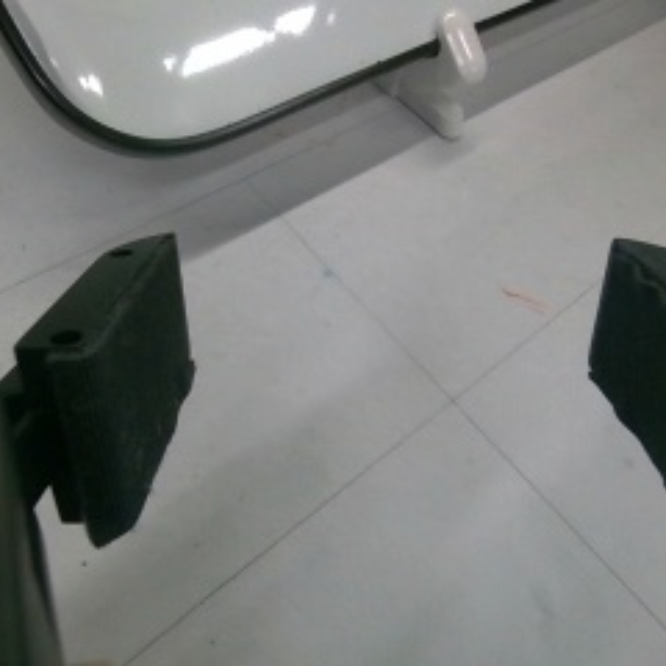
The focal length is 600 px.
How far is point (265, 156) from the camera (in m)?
0.191
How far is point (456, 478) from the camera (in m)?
0.144
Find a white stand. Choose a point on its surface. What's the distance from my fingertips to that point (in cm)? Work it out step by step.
Where the fingertips would meet: pixel (382, 307), depth ~ 10.8 cm
White stand: pixel (425, 84), depth ~ 19.7 cm
Ahead = object depth - fingertip depth = 19.7 - 10.8 = 8.9 cm
Right of the fingertips ~ 1.8 cm
Down from the fingertips ~ -7.7 cm
Total distance = sqrt(ahead**2 + right**2 + down**2) = sqrt(8.9**2 + 1.8**2 + (-7.7)**2) = 11.9 cm
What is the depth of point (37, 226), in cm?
16.5
